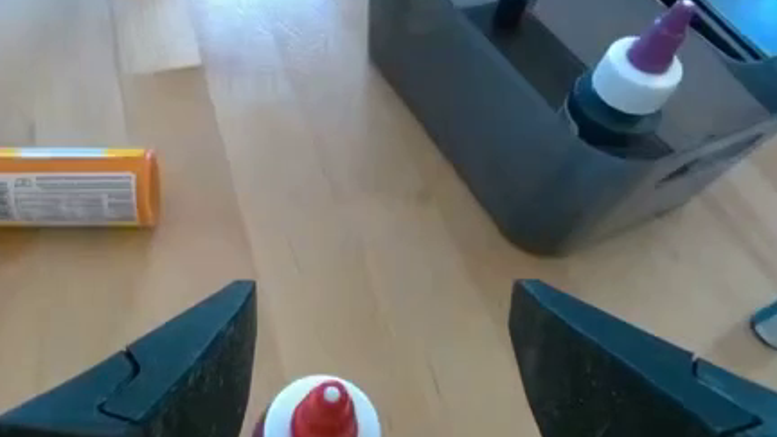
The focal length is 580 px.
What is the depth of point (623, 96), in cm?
22.2
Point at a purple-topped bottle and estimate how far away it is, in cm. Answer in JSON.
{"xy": [619, 98], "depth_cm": 22.4}
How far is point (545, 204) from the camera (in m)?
0.258
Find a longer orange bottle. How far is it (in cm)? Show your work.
Location: (8, 187)
Edges: (17, 148), (17, 225)
Size in pixels = 225 − 148 = 77 px
True size ≈ 3.4 cm
Depth = focal length × true size ÷ size in pixels = 580 × 3.4 ÷ 77 = 25.6 cm
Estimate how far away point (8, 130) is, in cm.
30.4
